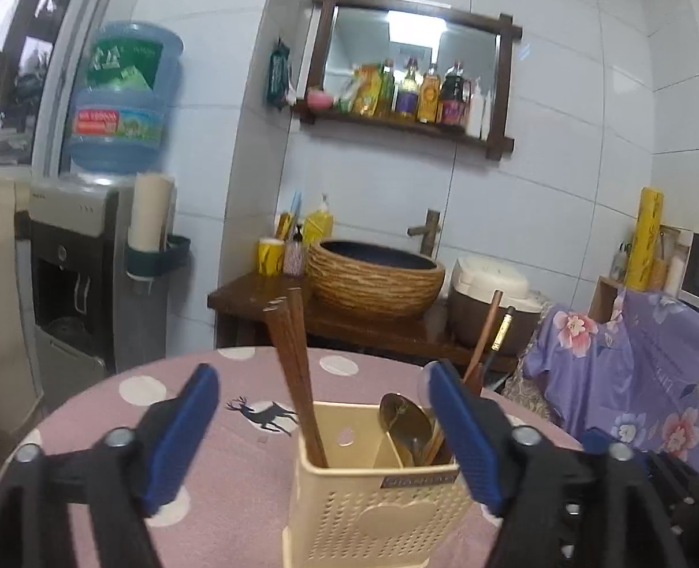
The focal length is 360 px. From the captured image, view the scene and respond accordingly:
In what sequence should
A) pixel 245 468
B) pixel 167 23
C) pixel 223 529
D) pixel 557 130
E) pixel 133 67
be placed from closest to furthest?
pixel 223 529 → pixel 245 468 → pixel 133 67 → pixel 167 23 → pixel 557 130

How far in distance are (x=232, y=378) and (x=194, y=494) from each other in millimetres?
239

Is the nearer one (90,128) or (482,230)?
(90,128)

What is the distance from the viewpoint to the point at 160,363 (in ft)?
1.616

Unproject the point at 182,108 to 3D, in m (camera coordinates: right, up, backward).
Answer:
(-0.448, 0.477, -0.802)

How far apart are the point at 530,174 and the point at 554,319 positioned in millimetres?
570

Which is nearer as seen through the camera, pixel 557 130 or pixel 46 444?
pixel 46 444

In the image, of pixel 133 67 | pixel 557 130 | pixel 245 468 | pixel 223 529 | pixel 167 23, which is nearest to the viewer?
pixel 223 529

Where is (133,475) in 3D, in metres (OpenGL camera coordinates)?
(-0.051, -0.047, -0.065)

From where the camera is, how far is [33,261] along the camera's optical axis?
2.137ft

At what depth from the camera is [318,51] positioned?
1.069 metres

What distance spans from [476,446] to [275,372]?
0.507 meters

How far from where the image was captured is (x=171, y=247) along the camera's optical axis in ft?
2.487

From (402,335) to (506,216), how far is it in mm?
657

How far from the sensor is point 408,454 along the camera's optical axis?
25.9 centimetres

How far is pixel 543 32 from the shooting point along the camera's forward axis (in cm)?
95.4

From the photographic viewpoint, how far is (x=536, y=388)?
2.562 feet

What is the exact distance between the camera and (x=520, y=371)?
31.13 inches

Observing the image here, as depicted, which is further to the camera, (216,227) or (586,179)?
(586,179)

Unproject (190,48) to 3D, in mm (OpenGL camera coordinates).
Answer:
(-435, 661, -756)

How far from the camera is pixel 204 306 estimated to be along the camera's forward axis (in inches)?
36.63

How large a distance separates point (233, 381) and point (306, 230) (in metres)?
0.741

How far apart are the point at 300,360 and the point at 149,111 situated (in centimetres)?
77.7
